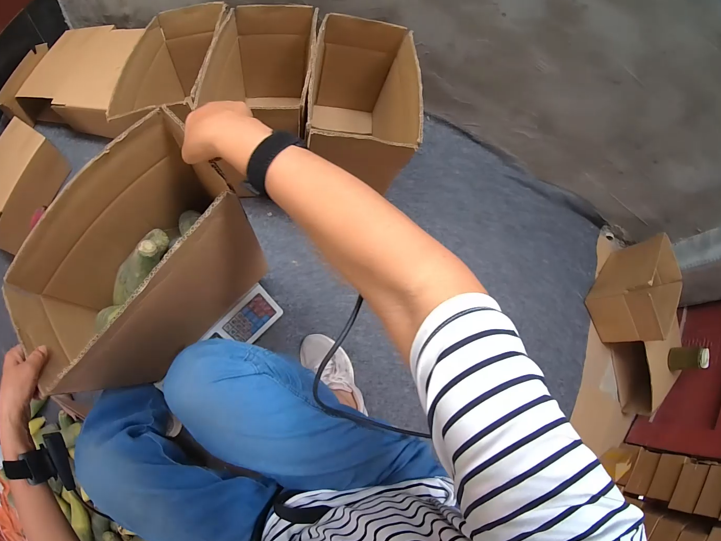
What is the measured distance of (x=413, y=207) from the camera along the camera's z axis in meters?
0.823

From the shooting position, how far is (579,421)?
801 mm

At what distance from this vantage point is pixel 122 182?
1.191 feet

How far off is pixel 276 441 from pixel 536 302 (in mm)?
808

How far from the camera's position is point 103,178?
32.6cm

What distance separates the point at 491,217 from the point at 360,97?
50.0cm

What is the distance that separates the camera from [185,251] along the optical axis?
0.962ft

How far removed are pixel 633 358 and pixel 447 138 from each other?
97.2 centimetres

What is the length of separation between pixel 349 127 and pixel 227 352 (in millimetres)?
715

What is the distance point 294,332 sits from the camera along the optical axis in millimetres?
716

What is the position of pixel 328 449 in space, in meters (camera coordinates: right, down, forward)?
(-0.038, 0.215, 0.342)

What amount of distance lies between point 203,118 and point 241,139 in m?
0.074

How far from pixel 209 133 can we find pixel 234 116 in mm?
28

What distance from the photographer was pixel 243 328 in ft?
2.110

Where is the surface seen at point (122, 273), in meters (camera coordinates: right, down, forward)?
(-0.415, 0.003, 0.448)

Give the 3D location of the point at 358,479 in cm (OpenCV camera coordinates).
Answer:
(-0.2, 26.8, 34.9)

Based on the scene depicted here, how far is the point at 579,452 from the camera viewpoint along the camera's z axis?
11.6cm

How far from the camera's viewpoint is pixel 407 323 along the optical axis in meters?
0.211
